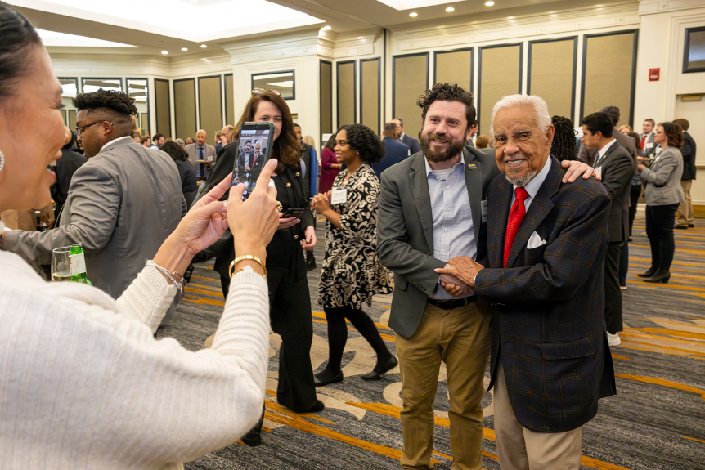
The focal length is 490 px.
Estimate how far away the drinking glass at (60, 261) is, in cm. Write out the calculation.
Edges: (60, 247), (60, 281)
Actual span ≈ 9.8 cm
Span in the image = 281 - 247 = 34 px
Depth = focal length · actual span / span in the image = 490 · 9.8 / 34 = 141.2 cm
